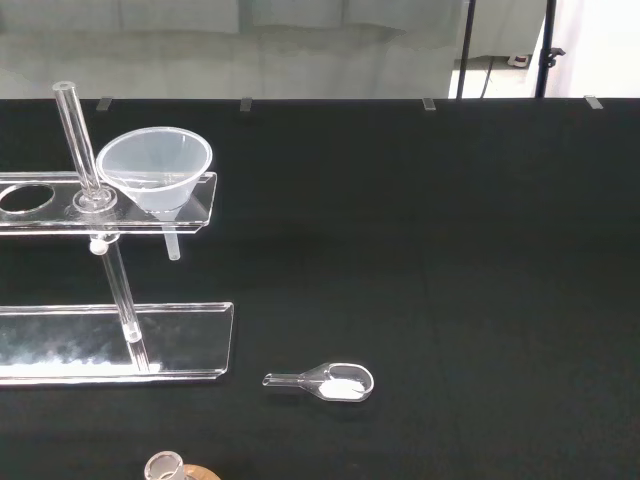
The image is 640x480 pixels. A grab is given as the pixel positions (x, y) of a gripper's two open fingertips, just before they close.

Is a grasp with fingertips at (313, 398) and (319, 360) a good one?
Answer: Yes

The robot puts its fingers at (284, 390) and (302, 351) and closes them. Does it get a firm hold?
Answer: No

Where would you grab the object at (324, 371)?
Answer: [[332, 399], [343, 359]]

